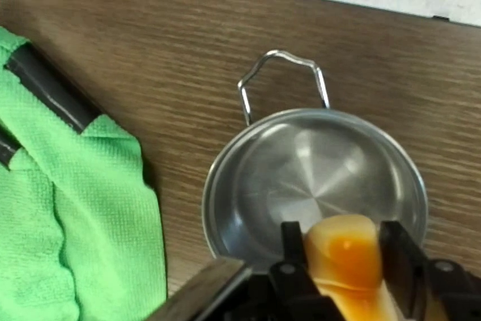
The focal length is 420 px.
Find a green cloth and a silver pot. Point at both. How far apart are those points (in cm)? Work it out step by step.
Green cloth: at (40, 258), depth ~ 24.1 cm
Silver pot: at (312, 166), depth ~ 21.0 cm
Offset in the image plane ~ 16.3 cm
Depth offset = 24.1 - 21.0 = 3.1 cm
Distance = sqrt(offset in the image plane**2 + depth offset**2) = sqrt(16.3**2 + 3.1**2) = 16.6 cm
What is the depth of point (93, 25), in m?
0.207
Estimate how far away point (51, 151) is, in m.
0.218
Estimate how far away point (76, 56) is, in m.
0.213
